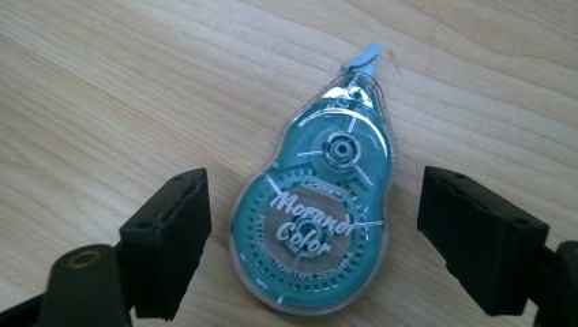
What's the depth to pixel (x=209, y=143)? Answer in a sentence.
In camera coordinates, pixel (x=209, y=143) has a depth of 111 mm.
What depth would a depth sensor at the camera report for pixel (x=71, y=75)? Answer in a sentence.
From the lens, pixel (x=71, y=75) is about 114 mm away.
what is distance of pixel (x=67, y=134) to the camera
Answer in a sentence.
From the viewpoint of this photo, pixel (x=67, y=134) is 111 mm away.
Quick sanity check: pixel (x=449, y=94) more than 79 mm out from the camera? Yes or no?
Yes
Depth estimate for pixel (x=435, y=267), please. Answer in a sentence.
By my estimate, pixel (x=435, y=267) is 106 mm from the camera.
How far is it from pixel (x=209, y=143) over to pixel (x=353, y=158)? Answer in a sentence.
The real-world distance between pixel (x=209, y=143) and pixel (x=353, y=158) is approximately 53 mm.
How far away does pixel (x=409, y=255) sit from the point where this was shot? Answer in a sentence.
Measured from the camera, pixel (x=409, y=255) is 106 mm away.
